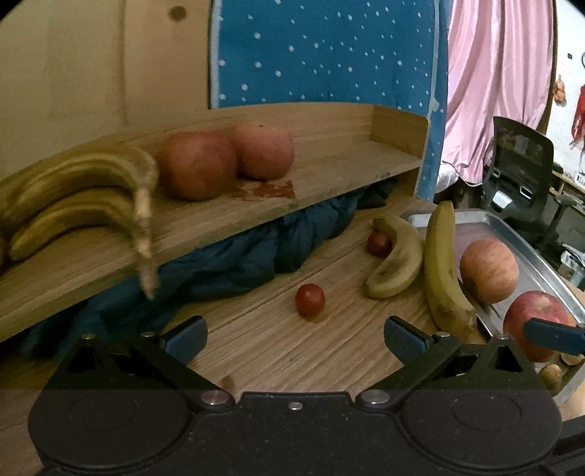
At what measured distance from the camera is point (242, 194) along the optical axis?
0.243 metres

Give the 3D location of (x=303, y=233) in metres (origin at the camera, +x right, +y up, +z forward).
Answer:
(0.008, 0.018, 0.252)

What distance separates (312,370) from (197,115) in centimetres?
25.9

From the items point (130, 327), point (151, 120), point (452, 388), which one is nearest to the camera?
point (452, 388)

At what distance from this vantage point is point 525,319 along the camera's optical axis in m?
0.156

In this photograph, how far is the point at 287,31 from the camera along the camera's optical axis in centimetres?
25.4

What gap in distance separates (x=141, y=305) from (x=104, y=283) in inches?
1.22

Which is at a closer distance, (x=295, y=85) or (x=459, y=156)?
(x=295, y=85)

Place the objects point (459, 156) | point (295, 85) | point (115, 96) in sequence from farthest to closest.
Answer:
point (459, 156) → point (295, 85) → point (115, 96)

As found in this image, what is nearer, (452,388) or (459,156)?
(452,388)

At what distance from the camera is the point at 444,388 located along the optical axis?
5.6 centimetres

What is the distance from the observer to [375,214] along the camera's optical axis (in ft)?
1.221

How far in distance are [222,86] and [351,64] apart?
225 millimetres

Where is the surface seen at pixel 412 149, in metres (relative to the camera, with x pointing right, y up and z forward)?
(0.193, 0.170, 0.399)

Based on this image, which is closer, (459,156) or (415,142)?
(415,142)

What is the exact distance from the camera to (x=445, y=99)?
453mm

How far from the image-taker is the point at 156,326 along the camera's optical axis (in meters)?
0.190

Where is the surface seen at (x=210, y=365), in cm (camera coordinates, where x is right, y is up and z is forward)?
(-6.1, -8.1, 17.8)

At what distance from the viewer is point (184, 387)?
0.065m

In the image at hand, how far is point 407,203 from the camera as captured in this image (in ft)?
1.338

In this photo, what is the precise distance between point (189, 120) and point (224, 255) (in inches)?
5.84

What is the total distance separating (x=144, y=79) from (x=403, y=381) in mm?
294

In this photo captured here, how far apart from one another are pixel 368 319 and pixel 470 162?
6.961ft
